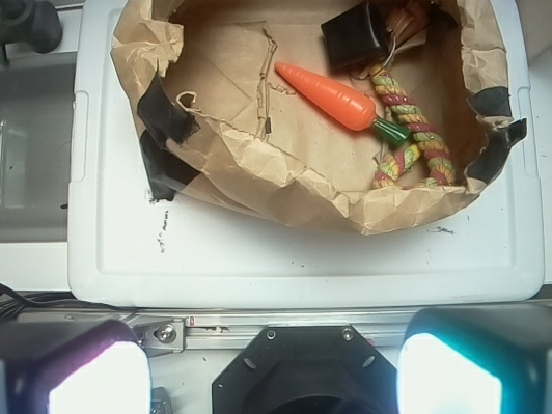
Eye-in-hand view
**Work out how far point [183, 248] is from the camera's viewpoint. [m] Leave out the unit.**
0.283

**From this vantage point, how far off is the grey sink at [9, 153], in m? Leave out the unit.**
0.305

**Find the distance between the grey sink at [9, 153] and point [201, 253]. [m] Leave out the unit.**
0.214

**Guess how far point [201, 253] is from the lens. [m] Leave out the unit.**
0.283

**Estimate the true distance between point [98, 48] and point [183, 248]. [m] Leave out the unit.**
0.198

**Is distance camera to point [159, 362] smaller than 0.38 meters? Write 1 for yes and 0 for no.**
1

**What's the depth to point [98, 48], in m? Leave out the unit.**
0.298

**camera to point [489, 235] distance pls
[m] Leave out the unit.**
0.293

